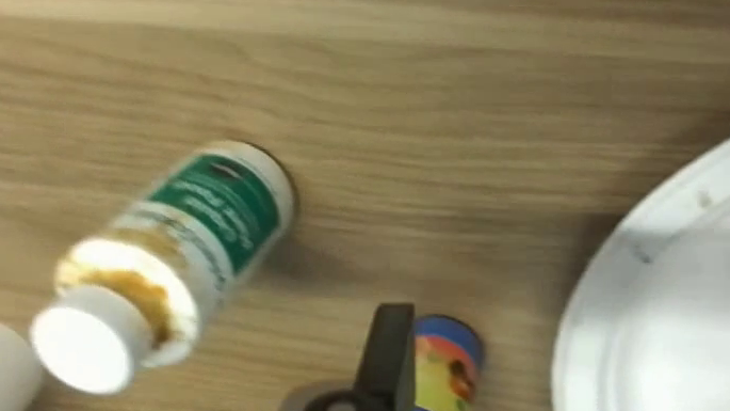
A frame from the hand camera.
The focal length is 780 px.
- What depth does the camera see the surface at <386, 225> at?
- 27.9 cm, roughly.
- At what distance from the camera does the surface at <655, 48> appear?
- Roughly 22.3 cm from the viewpoint.
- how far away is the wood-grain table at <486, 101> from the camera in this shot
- Somewhere near 24.7 cm.
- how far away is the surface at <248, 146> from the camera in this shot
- It's 27.6 cm away.
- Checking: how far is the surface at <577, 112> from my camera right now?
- 23.9 cm, roughly.
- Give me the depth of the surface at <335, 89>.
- Roughly 26.1 cm.
